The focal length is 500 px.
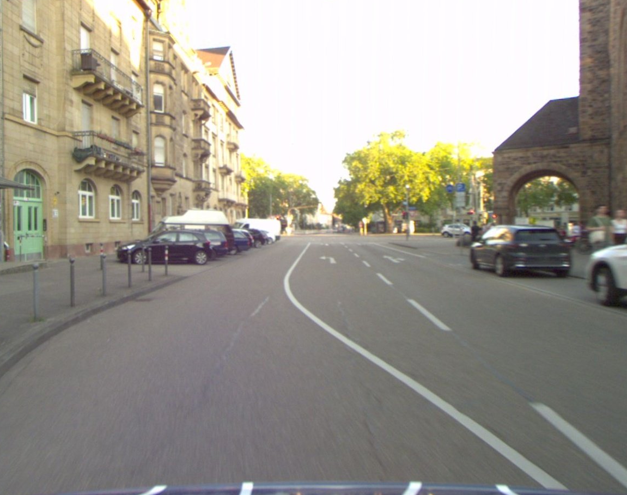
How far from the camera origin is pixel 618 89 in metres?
32.0

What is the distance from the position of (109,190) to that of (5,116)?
26.7 feet

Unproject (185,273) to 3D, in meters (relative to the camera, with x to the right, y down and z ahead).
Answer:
(-4.84, 0.93, 17.70)

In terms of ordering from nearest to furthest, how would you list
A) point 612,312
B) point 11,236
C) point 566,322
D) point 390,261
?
1. point 566,322
2. point 612,312
3. point 11,236
4. point 390,261

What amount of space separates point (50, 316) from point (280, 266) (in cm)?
1264

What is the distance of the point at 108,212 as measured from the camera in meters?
24.1

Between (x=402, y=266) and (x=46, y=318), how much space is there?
1425cm

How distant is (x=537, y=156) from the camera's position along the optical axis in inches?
1469

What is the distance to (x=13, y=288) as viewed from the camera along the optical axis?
455 inches

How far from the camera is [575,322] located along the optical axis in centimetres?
856

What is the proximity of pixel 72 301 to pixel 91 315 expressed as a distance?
467 millimetres

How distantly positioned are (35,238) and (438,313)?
13649 millimetres

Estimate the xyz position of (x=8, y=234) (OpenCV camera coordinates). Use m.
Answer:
(-11.15, -0.47, 16.61)

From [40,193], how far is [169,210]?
53.3 feet

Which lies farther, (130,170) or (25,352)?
(130,170)

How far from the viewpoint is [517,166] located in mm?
37920

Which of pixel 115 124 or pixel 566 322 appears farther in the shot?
pixel 115 124

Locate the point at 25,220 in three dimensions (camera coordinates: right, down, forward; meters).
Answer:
(-11.43, -1.07, 18.05)

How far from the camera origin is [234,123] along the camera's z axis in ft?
207

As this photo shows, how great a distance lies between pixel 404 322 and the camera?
27.8 ft

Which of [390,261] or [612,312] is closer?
[612,312]

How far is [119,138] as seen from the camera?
84.9 feet

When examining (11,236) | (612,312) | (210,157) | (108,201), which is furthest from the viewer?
(210,157)
